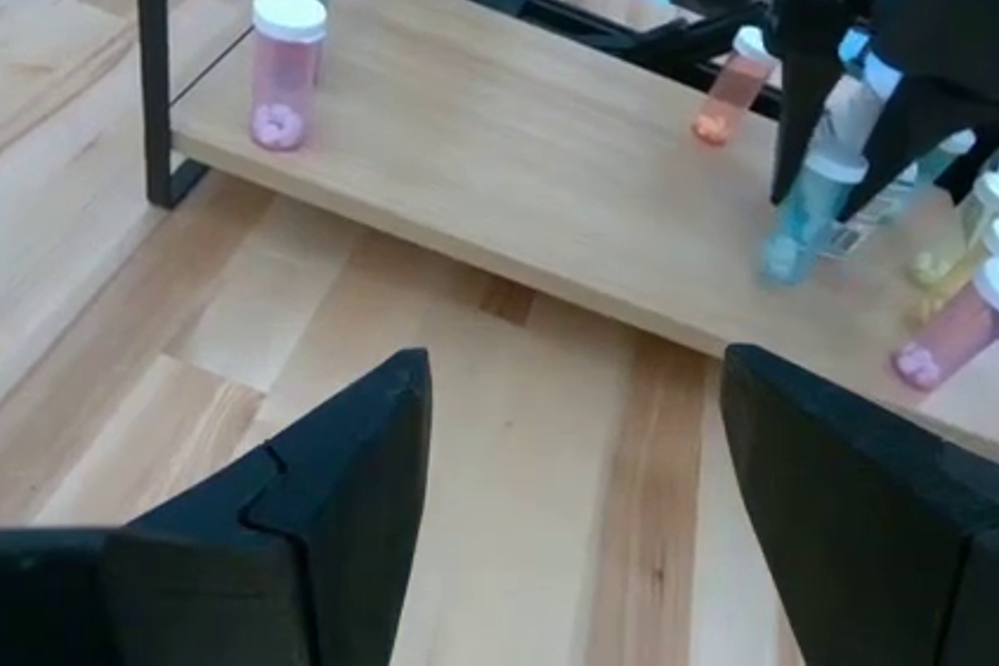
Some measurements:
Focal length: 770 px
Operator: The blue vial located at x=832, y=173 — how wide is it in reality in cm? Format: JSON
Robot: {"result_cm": 2.4}
